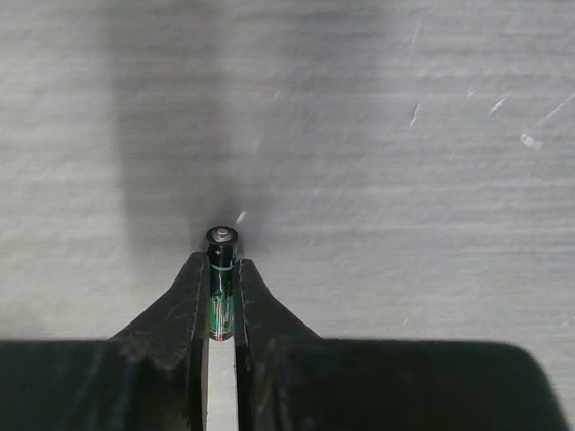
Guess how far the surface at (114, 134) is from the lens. It's about 13.0 centimetres away.
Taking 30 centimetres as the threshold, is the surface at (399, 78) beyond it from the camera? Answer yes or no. no
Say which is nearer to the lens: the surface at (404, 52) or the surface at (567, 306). The surface at (404, 52) is closest.
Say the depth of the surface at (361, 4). Approximately 12.5 centimetres.
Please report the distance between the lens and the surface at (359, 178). It's 15.0 centimetres away.
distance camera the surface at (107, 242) I'd estimate 14.7 centimetres.
